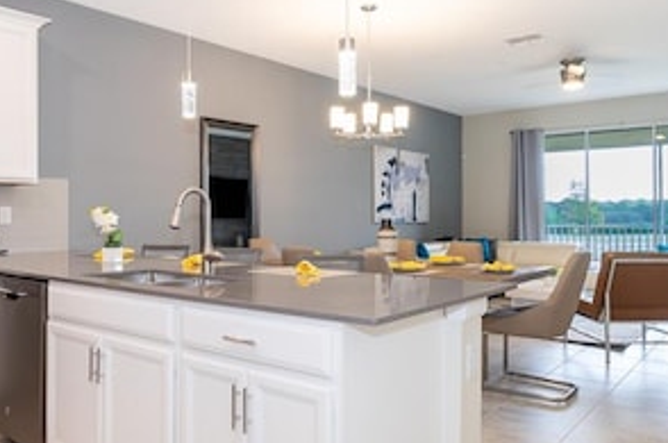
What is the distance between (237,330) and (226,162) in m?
3.86

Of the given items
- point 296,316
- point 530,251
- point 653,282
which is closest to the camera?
point 296,316

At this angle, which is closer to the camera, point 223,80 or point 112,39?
point 112,39

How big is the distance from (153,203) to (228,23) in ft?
5.21

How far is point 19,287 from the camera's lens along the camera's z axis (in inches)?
106

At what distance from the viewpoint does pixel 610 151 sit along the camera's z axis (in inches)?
342

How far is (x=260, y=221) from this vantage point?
589cm

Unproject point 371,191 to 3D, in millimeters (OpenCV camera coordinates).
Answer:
(437, -378, 7567)

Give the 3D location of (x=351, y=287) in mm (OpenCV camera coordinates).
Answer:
(54, 237, 2234)

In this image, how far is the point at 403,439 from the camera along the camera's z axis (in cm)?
188

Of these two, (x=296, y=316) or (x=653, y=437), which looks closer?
(x=296, y=316)

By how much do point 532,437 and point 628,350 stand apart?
2.37m

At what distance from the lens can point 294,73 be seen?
20.8ft

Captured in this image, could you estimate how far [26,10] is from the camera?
159 inches

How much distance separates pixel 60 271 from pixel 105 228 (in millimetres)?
372

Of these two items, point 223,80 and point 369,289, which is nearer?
point 369,289

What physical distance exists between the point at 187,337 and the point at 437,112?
301 inches

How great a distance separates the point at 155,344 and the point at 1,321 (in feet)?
3.91

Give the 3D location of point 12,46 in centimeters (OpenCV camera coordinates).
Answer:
(-202, -110, 366)

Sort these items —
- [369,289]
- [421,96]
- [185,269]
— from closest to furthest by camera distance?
[369,289]
[185,269]
[421,96]

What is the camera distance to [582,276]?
12.7ft

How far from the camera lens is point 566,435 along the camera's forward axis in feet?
10.5

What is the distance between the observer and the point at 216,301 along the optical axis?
1.88 meters
